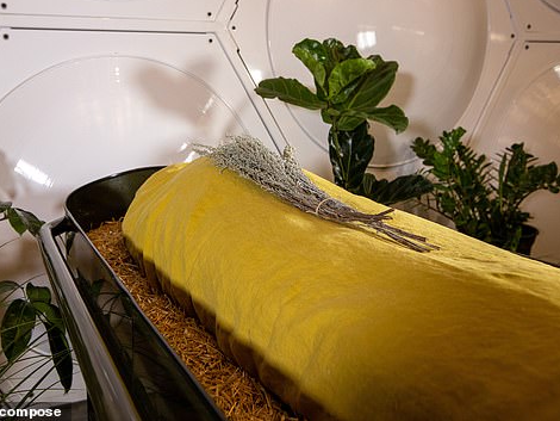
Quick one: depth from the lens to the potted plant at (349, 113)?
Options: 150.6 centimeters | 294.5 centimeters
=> 150.6 centimeters
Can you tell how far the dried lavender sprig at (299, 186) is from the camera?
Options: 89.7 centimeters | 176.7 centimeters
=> 89.7 centimeters
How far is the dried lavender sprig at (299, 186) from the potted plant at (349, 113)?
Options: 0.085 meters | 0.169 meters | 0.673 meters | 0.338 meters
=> 0.673 meters
